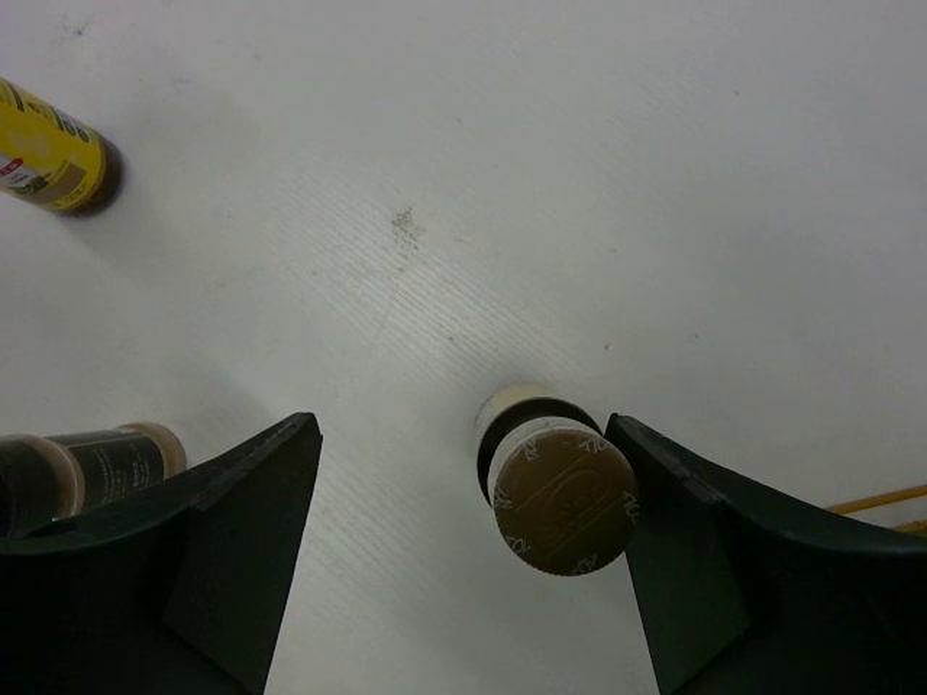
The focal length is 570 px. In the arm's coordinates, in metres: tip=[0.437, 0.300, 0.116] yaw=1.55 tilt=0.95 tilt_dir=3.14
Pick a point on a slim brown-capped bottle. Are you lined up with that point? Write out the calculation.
Slim brown-capped bottle: pixel (60, 165)
Going straight down, the gripper lands at: (469, 414)
Offset right in the image ≈ -0.170 m
Offset up in the image ≈ 0.104 m
Image right, in the arm's axes = (cos(yaw), sin(yaw)) = (cos(1.55), sin(1.55)) = (0.021, 1.000)
Image up, in the arm's axes = (-sin(yaw), cos(yaw)) = (-1.000, 0.021)
Move = offset right × image right + offset up × image up = -0.170 × (0.021, 1.000) + 0.104 × (-1.000, 0.021) = (-0.108, -0.168) m
New position = tip + move = (0.437, 0.300) + (-0.108, -0.168) = (0.329, 0.132) m
Length of the move = √((-0.108)² + (-0.168)²) = 0.200 m
Lined up (within 0.02 m)? 0.200 ≥ 0.02, so no
